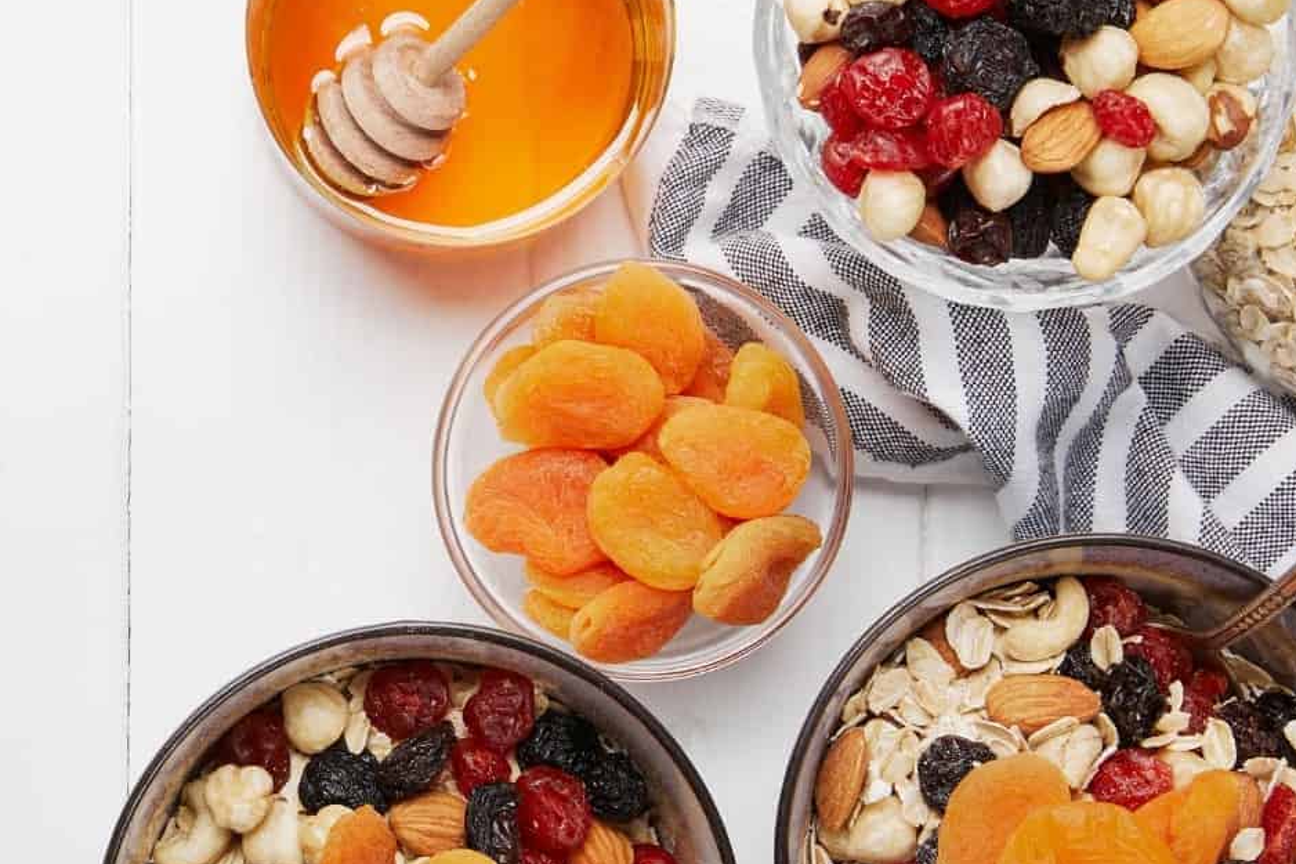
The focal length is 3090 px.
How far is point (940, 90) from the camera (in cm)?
65.6
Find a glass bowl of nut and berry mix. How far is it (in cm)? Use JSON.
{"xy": [1030, 35], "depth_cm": 66.0}
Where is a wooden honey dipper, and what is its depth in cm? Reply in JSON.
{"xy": [426, 75], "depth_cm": 67.4}
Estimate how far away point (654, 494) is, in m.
0.680
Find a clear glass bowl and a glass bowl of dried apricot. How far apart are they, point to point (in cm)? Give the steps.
Clear glass bowl: at (810, 127), depth ≈ 68.4 cm
Glass bowl of dried apricot: at (643, 469), depth ≈ 68.1 cm
Offset in the image plane ≈ 8.4 cm
Depth offset = 68.4 - 68.1 = 0.3 cm
Total distance = √(offset in the image plane² + depth offset²) = √(8.4² + 0.3²) = 8.4 cm
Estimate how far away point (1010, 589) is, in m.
0.685
